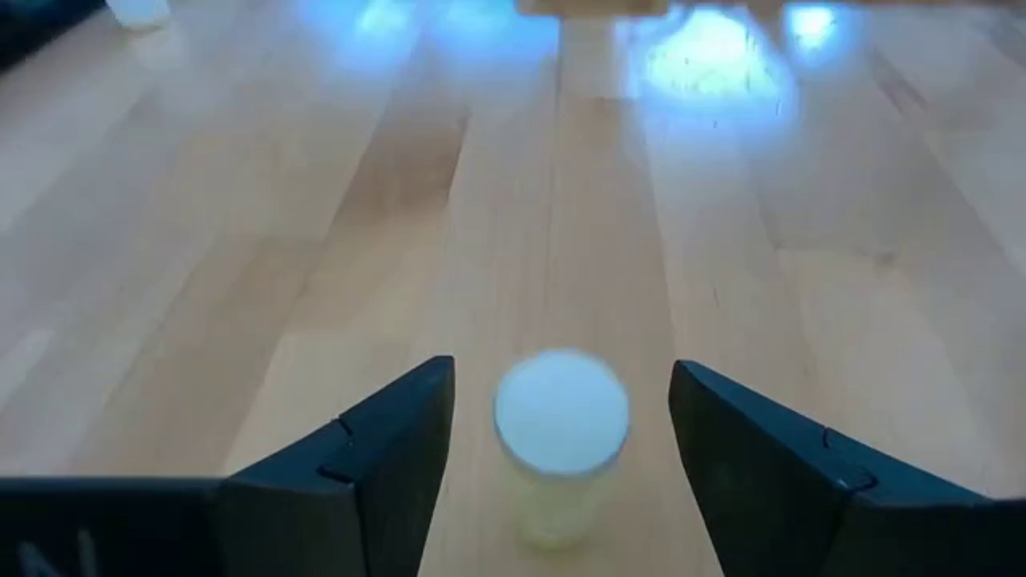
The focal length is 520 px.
* **the white cap width estimate:** 2.6 cm
* **the white cap z distance from camera:** 10.2 cm
